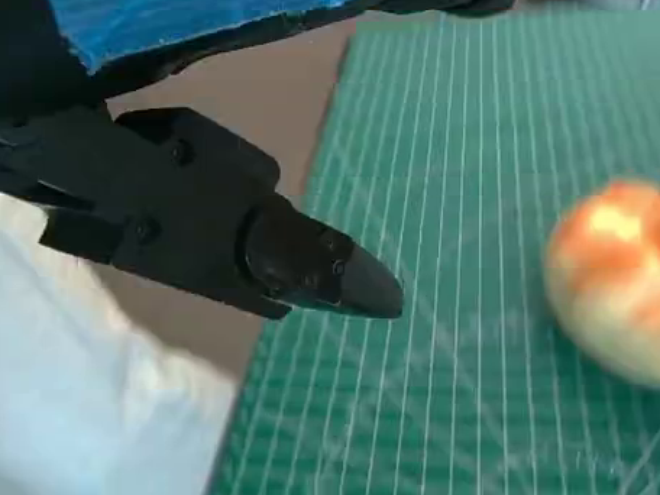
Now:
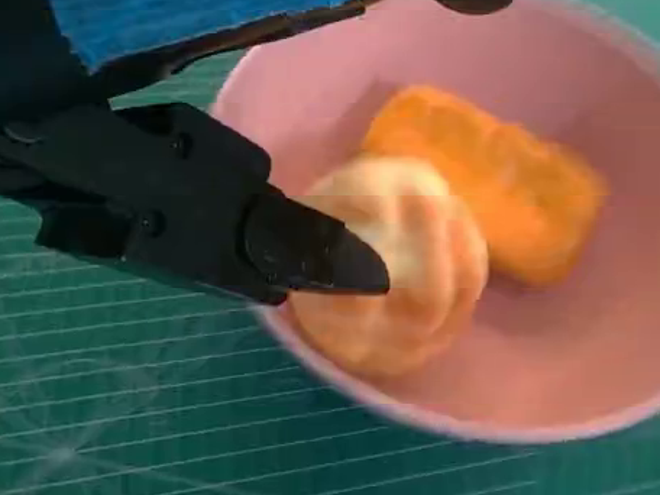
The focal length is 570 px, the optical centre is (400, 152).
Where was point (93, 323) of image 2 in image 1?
[537, 415]
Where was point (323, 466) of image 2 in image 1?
out of view
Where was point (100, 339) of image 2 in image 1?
[549, 436]
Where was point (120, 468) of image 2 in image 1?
out of view
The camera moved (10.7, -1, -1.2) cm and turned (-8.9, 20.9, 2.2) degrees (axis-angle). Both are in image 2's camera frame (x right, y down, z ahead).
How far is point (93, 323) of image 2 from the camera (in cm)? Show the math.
In image 1: (537, 415)
Lens distortion: small
Corrected for the turn = (537, 415) rotated by (8.9, -20.9, -2.2) degrees = (332, 308)
Disparity in x = 332 − 93 = 239 px
Pixels from centre = 332 − 400 = -68 px
Depth = (focal length × move right − pixels from centre × move ahead) / disparity = (570 × 10.7 − (-68) × (-1.2)) / 239 = (6099 − 81.6) / 239 = 6017.4 / 239 = 25.2 cm
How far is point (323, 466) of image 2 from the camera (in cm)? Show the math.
In image 1: out of view, so can't triangulate
Depth by eye ≈ 22.3 cm
